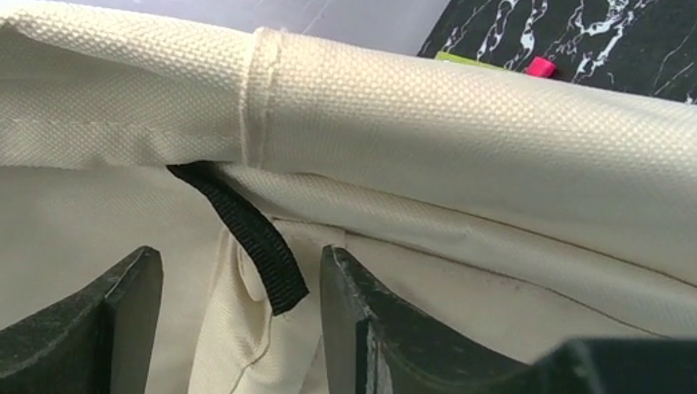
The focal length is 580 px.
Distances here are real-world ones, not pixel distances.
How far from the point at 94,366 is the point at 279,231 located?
0.079 meters

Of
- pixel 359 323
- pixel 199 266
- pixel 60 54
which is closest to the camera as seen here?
pixel 359 323

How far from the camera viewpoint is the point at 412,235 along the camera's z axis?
15.9 centimetres

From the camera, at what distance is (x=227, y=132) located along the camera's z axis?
0.136m

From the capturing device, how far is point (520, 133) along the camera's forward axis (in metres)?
0.133

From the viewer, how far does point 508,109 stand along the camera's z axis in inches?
5.22

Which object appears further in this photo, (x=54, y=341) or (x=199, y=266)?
(x=199, y=266)

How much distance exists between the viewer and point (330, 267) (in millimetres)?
129

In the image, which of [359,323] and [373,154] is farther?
[373,154]

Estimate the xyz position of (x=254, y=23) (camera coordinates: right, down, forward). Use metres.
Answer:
(-0.124, -0.225, 0.741)

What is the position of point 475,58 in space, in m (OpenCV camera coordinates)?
(0.145, -0.163, 0.703)

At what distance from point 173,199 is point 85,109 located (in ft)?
0.153

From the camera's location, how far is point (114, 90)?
130 mm

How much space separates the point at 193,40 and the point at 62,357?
0.248 ft

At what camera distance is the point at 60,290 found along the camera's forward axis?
7.33 inches

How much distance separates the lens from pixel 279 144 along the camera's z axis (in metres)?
0.136

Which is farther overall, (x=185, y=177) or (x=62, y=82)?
(x=185, y=177)

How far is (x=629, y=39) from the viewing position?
1.807 feet

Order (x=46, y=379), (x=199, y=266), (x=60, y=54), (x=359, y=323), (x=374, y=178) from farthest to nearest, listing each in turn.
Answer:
1. (x=199, y=266)
2. (x=374, y=178)
3. (x=60, y=54)
4. (x=359, y=323)
5. (x=46, y=379)

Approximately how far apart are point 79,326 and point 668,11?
1.880 ft

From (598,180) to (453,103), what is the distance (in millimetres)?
37

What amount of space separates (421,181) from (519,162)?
0.023 metres

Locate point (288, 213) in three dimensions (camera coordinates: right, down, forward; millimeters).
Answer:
(-17, 5, 157)
